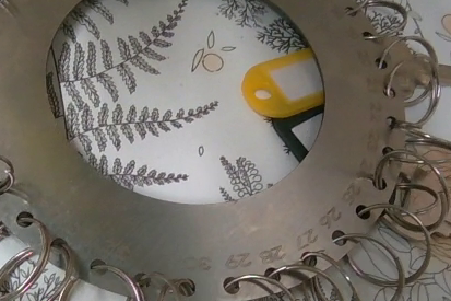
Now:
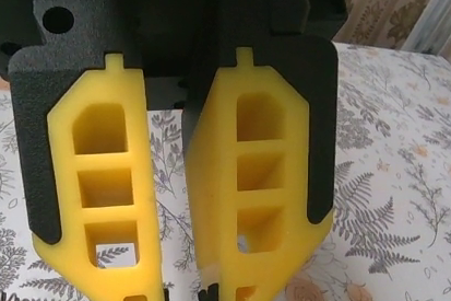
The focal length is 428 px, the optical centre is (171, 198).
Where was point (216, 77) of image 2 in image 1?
moved
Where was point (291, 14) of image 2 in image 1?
moved
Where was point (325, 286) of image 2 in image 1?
out of view
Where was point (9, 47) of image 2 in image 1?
moved
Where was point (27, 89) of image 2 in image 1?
moved
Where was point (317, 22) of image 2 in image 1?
moved
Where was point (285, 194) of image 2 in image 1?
moved
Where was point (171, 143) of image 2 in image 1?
out of view
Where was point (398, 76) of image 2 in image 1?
out of view
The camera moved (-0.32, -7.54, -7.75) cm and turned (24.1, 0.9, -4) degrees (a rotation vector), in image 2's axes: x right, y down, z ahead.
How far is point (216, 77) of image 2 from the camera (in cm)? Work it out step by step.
Same point in image 1: it moved, so can't triangulate
Depth ≈ 8.9 cm
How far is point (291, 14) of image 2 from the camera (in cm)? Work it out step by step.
Same point in image 1: it moved, so can't triangulate
Depth ≈ 9.0 cm
